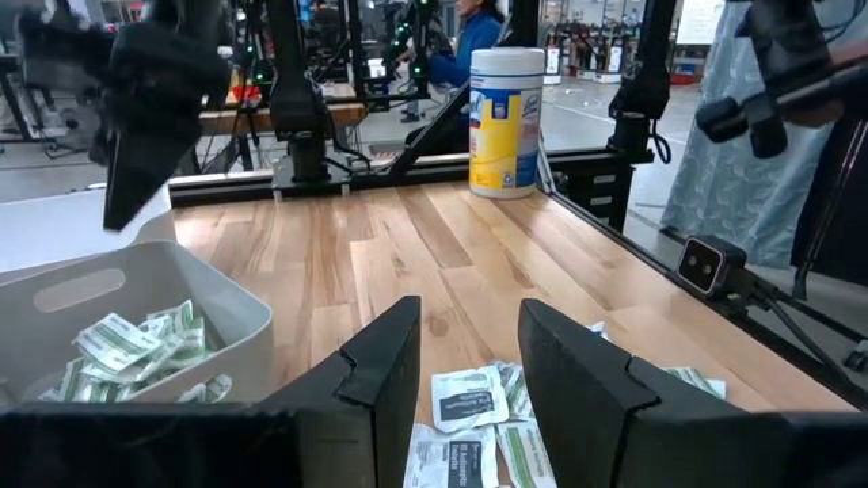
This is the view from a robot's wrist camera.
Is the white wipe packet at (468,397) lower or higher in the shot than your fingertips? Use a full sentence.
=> In the shot, the white wipe packet at (468,397) appears lower than the fingertips.
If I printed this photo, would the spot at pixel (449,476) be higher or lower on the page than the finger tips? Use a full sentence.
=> In the photo, the spot at pixel (449,476) appears lower than the finger tips.
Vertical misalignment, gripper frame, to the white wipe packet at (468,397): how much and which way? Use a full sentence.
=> The gripper's vertical error to the white wipe packet at (468,397), expressed in its own frame, is 13.9cm down.
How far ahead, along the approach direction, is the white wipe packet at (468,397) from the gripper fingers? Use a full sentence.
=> The gripper's remaining advance to be level with the white wipe packet at (468,397) is 14.7cm.
